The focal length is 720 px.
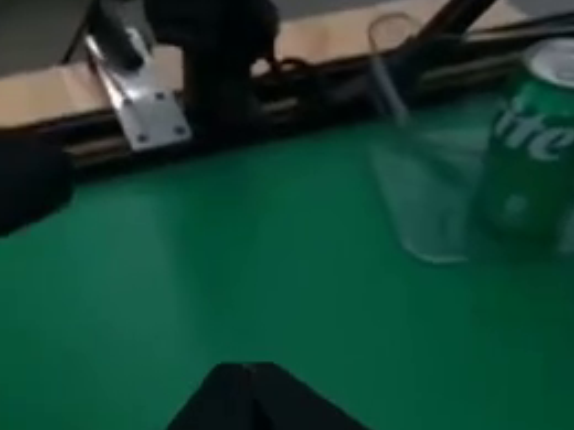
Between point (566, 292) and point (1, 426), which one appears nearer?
point (1, 426)

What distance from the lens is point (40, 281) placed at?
0.484 metres

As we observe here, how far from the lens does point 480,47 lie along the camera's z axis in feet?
2.362

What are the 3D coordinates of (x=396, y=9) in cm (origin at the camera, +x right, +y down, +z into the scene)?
(11.4, -22.2, 82.8)

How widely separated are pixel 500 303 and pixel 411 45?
24.5cm

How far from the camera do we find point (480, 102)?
673 millimetres

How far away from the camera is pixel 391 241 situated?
0.537 m

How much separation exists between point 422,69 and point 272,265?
24.0cm

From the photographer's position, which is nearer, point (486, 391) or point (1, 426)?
point (1, 426)

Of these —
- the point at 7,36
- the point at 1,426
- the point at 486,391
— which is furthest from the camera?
the point at 7,36

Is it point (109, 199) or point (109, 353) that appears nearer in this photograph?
point (109, 353)

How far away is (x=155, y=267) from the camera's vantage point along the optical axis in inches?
19.73

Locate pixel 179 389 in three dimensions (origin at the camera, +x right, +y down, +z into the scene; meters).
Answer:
(-0.066, 0.107, 0.428)

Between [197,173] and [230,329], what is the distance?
16.4 cm

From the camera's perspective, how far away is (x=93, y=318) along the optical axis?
18.19 inches

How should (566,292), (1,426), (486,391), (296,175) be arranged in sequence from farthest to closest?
(296,175), (566,292), (486,391), (1,426)

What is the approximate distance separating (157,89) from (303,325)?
27.4 centimetres

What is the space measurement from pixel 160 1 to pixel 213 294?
0.700 ft

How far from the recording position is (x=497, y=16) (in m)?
0.791

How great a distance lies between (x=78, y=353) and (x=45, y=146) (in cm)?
20.1

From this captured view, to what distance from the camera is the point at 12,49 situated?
2443 millimetres

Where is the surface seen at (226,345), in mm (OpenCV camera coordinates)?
(-40, 84, 455)

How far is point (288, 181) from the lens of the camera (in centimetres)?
57.9
